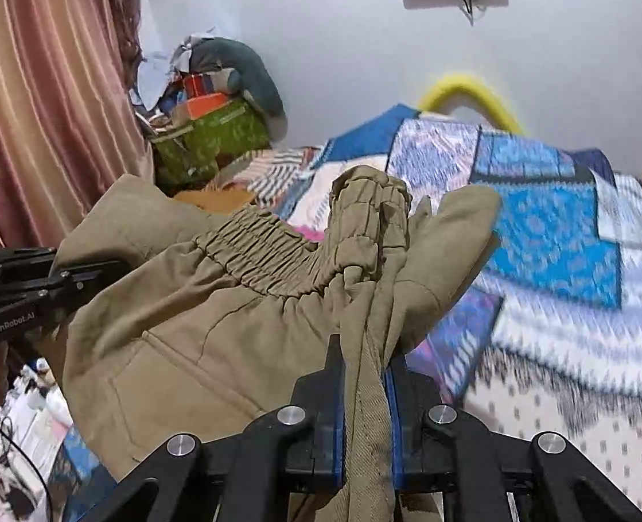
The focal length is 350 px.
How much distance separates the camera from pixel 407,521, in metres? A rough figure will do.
Approximately 0.08 m.

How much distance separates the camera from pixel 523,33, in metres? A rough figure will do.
Approximately 0.98 m.

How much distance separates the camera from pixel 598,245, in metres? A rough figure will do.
Approximately 0.37 m.

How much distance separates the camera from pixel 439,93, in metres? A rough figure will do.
Approximately 1.32 m.

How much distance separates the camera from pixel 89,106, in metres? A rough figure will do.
Approximately 1.37 m.

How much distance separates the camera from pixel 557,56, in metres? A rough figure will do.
Approximately 0.97 m.

